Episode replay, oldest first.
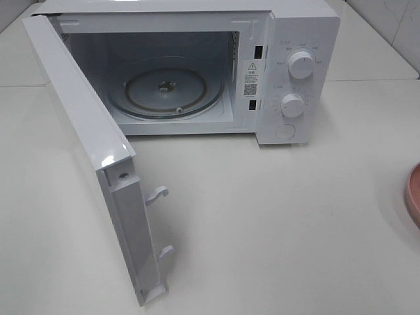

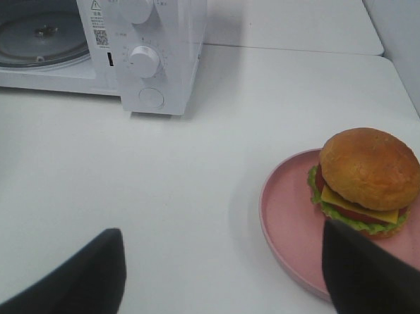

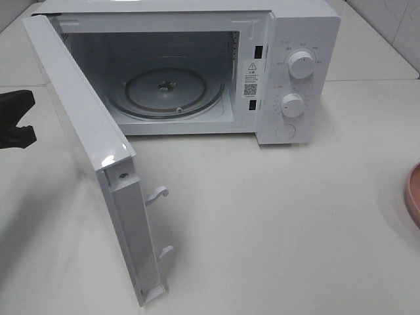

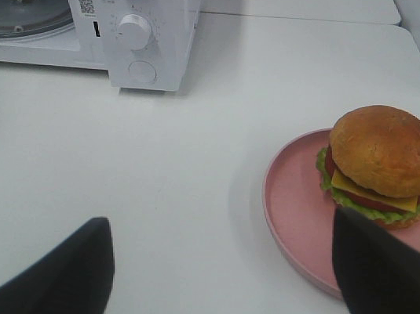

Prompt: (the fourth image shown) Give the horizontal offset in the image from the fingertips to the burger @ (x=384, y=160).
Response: Roughly 14.9 centimeters right for the burger @ (x=384, y=160).

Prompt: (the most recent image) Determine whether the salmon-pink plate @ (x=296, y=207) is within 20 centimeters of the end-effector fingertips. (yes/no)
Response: no

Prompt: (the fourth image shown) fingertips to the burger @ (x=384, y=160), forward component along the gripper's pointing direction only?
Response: Roughly 22.6 centimeters.

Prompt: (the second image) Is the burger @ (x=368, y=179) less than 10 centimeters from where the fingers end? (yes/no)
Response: no

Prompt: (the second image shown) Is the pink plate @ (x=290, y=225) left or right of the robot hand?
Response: My answer: right.

